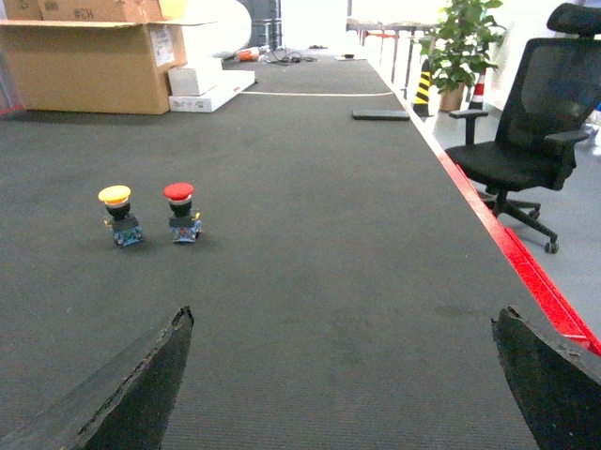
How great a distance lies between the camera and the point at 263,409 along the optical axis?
1.040ft

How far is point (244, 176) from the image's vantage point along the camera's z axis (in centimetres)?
75.4

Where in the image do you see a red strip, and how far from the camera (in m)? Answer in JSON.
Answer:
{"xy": [527, 271], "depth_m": 0.492}

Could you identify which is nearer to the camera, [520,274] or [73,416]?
[73,416]

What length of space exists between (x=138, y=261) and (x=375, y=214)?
0.362 meters

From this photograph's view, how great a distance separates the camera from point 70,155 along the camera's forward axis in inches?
33.60

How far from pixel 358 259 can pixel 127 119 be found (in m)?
0.919

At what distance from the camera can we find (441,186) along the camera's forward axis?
732 millimetres

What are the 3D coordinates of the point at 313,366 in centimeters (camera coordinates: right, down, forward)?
(0.5, 12.6, 35.4)

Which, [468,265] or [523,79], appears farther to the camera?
[523,79]

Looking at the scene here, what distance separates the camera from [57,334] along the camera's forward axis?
1.255 feet

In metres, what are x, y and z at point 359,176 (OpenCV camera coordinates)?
(0.104, -0.111, 0.763)

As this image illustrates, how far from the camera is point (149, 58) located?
106.5 cm

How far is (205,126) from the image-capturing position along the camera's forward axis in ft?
3.448

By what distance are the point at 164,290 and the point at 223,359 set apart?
134 mm

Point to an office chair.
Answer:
[534,121]

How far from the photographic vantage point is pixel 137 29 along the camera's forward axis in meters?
1.027

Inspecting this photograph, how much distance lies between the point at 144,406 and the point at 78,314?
398 millimetres

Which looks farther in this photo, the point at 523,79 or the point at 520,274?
the point at 523,79
